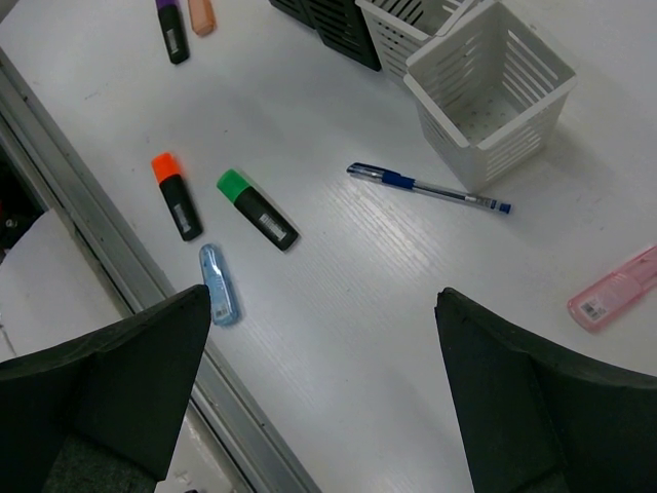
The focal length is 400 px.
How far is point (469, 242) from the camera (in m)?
0.342
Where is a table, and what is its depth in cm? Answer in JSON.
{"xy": [323, 298], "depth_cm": 37.4}
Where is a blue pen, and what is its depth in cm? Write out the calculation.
Position in the image: (426, 187)
Opposite edges: (348, 167), (511, 210)
Span in pixels = sqrt((511 - 348)^2 + (210 - 167)^2) = 169 px
Actual span ≈ 15.0 cm
Depth = focal length * actual span / span in pixels = 400 * 15.0 / 169 = 35.5 cm
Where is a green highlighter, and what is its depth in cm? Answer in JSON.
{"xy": [258, 211], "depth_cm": 39.7}
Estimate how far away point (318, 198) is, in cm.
39.4
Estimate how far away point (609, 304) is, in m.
0.292
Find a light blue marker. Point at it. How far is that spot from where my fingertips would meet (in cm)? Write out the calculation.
Where the fingertips would meet: at (321, 295), depth ≈ 14.9 cm
Light blue marker: at (218, 285), depth ≈ 39.8 cm
Forward = object depth - fingertip depth = 39.8 - 14.9 = 24.9 cm
Right of the fingertips ≈ -11.2 cm
Down from the fingertips ≈ 2.2 cm
Total distance = sqrt(forward^2 + right^2 + down^2) = sqrt(24.9^2 + (-11.2)^2 + 2.2^2) = 27.4 cm
